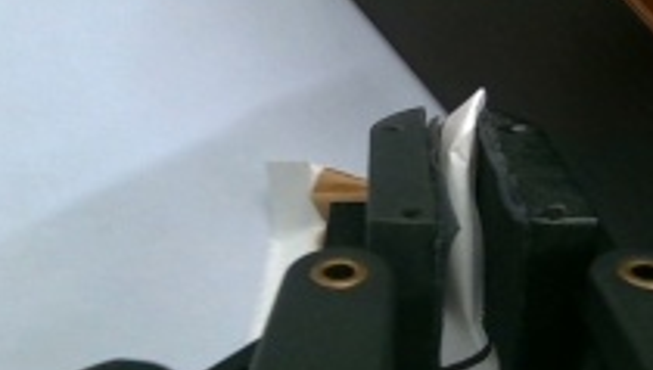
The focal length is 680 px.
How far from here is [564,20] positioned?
102 mm

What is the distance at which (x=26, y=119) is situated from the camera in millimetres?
139

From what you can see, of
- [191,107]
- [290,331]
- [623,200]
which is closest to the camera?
[290,331]

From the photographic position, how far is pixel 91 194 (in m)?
0.135

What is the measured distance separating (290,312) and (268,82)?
91 millimetres

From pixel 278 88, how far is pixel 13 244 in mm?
59

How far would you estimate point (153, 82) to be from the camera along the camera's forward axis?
0.145 m

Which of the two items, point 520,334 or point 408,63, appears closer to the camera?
point 520,334

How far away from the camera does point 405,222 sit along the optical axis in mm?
73

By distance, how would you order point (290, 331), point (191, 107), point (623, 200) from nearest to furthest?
point (290, 331), point (623, 200), point (191, 107)

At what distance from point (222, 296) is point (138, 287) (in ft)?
0.051

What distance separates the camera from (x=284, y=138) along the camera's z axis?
145 millimetres

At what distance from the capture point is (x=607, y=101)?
10.4 cm

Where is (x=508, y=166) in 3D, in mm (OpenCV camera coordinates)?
(23, -2, 84)

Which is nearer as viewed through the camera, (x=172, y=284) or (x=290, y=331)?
(x=290, y=331)

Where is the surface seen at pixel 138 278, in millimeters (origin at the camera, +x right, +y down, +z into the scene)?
(-35, 17, 132)

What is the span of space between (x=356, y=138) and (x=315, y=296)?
8.3 cm

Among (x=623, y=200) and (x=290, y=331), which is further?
(x=623, y=200)

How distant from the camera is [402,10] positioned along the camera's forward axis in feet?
0.461

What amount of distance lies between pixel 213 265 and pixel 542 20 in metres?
0.076

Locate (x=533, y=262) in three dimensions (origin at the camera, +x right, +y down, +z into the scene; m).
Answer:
(0.023, 0.009, 0.073)

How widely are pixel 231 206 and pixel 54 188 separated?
34 mm

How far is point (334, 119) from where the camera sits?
147 millimetres
